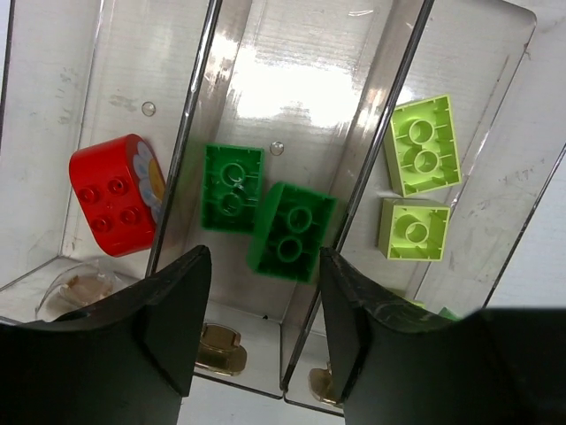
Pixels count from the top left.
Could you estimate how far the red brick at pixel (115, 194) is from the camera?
Close to 172 millimetres.
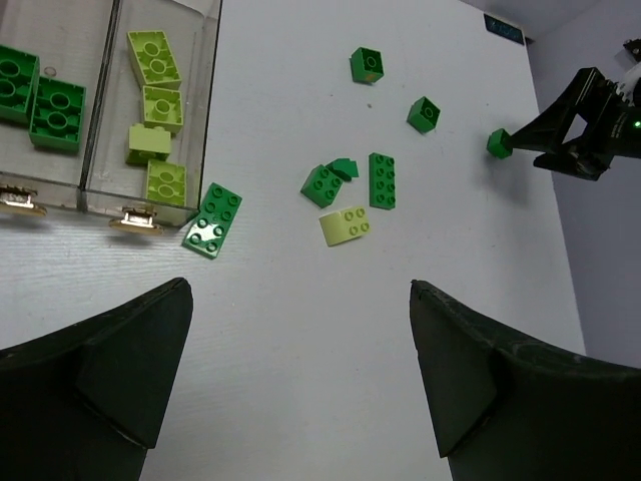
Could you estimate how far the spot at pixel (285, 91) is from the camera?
Close to 429 millimetres.
